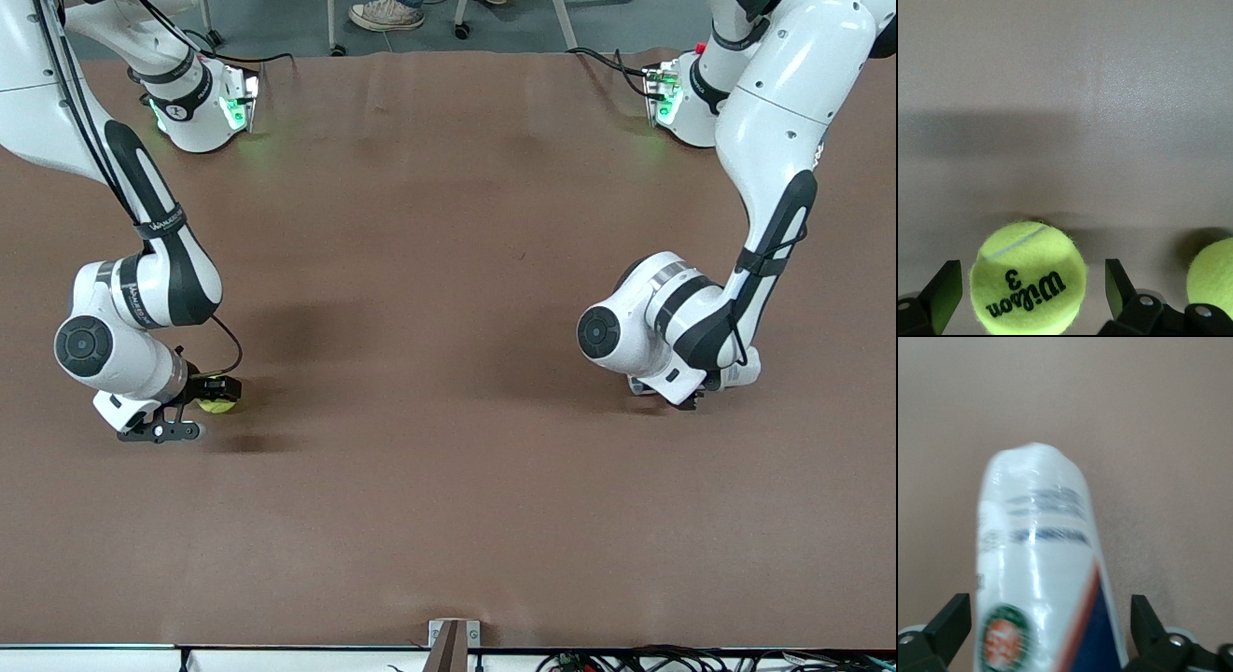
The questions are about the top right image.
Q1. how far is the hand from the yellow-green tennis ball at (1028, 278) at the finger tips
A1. 0.027 m away.

